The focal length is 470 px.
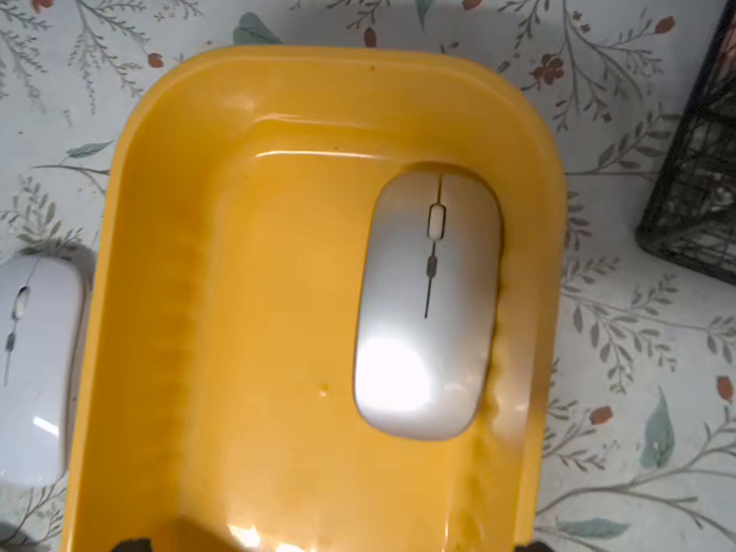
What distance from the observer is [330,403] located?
0.223m

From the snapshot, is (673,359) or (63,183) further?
(63,183)

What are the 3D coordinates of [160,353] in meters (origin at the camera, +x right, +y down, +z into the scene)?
(-0.095, 0.033, 0.204)

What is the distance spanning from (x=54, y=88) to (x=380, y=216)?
0.681 feet

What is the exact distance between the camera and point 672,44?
0.758ft

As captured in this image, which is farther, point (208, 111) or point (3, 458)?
point (3, 458)

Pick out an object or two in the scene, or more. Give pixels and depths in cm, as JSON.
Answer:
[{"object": "mustard-yellow rounded plastic storage box", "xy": [134, 337], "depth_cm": 18.6}, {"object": "flat silver-white wireless mouse", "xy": [429, 302], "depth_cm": 19.5}]

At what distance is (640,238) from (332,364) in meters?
0.148

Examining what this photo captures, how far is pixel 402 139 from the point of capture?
0.213 m

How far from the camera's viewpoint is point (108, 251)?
0.170m

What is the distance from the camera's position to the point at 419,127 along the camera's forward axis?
0.202m

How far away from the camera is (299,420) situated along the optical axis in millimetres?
223

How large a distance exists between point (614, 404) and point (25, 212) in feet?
1.057

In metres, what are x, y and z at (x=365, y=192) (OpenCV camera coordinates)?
(-0.003, -0.037, 0.226)

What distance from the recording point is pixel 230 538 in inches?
8.74

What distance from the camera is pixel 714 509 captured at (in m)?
0.209

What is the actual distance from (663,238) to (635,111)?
0.193 ft

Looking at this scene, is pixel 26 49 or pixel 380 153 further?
pixel 26 49
